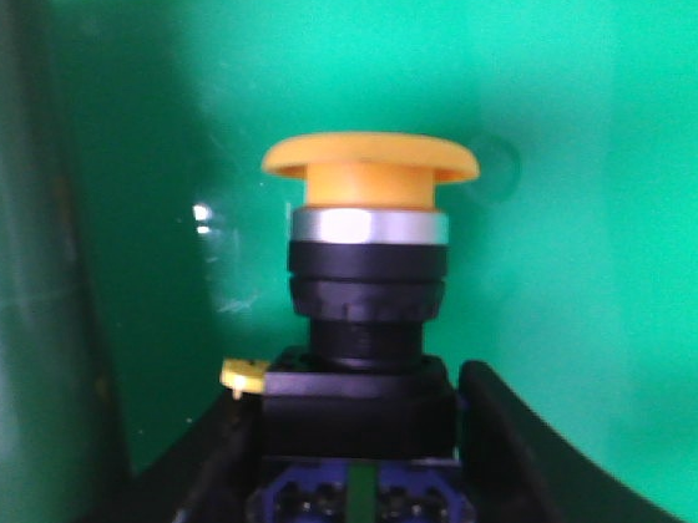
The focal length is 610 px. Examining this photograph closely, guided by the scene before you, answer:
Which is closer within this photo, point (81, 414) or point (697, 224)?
point (81, 414)

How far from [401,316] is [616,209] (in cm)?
7.4

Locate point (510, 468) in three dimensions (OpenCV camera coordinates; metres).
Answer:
(0.022, 0.028, 0.083)

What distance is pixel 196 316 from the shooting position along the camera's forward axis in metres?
0.13

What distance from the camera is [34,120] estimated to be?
0.08 m

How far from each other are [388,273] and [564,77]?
2.88 inches

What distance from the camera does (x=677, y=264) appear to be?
0.14m

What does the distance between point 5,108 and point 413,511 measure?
0.08 metres

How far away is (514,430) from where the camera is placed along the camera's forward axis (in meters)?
0.09

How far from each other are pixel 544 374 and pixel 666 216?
0.05m

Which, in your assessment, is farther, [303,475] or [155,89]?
[155,89]

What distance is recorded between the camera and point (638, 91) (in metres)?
0.14

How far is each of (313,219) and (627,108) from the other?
85 mm

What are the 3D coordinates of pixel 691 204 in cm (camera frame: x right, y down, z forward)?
(7.9, -1.3, 14.2)

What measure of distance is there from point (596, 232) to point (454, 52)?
0.05m

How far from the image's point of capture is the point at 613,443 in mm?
147

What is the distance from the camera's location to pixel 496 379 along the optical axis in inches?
4.15

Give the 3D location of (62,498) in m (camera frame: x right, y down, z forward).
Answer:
(-0.040, 0.033, 0.087)

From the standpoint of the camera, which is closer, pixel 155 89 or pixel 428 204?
pixel 428 204

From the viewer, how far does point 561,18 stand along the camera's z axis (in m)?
0.13

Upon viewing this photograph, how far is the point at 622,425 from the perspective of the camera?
14.7 cm
